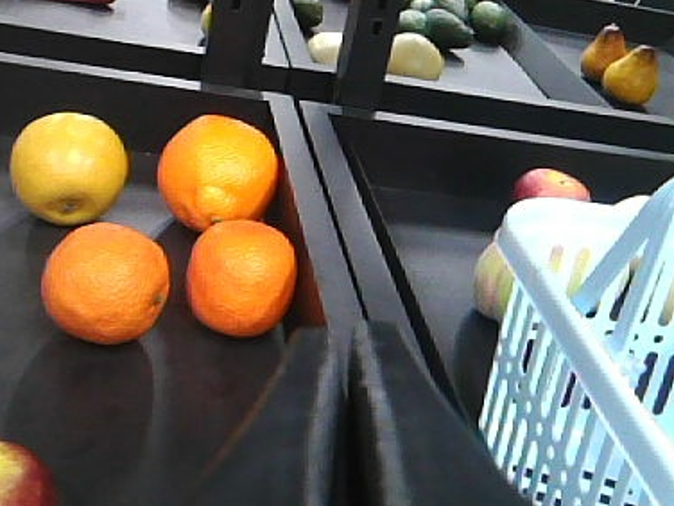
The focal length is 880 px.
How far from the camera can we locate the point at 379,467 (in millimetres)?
86

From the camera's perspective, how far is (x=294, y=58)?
0.94m

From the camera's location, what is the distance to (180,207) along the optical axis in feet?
2.25

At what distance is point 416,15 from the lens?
1.31 meters

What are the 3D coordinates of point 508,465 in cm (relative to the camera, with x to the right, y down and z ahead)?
(9.2, 11.3, 49.0)

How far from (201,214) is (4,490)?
343 mm

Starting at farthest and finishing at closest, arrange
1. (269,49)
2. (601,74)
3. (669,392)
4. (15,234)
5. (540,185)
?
(601,74)
(269,49)
(540,185)
(15,234)
(669,392)

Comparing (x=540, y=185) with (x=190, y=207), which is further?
(x=540, y=185)

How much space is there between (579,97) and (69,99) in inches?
27.49

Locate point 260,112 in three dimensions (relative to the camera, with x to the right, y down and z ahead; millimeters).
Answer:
(-71, -131, 821)

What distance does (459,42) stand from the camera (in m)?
1.34

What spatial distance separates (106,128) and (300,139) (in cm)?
16.8

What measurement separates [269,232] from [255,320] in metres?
0.06

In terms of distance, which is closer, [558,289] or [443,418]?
[443,418]

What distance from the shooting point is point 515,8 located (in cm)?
165.9

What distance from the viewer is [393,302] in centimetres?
55.2

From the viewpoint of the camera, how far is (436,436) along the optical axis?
0.293 feet

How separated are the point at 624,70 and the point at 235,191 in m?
0.82

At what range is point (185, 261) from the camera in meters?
0.67

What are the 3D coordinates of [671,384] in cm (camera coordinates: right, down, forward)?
(21.7, 8.5, 59.0)

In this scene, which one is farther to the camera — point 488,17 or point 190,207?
point 488,17

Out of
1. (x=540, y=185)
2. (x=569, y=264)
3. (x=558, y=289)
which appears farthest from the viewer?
(x=540, y=185)

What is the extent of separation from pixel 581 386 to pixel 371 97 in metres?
0.51
